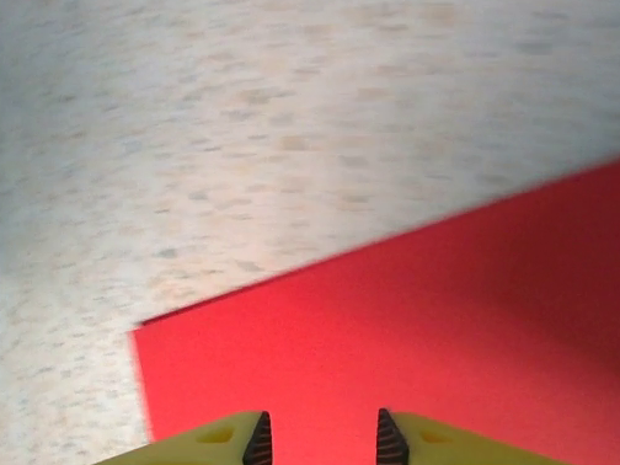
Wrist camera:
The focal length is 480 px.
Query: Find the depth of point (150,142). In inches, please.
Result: 7.4
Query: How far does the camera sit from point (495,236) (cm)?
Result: 11.9
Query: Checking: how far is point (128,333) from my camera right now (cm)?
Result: 20.1
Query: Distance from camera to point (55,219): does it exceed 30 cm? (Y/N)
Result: N
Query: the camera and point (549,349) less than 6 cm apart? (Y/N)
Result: N
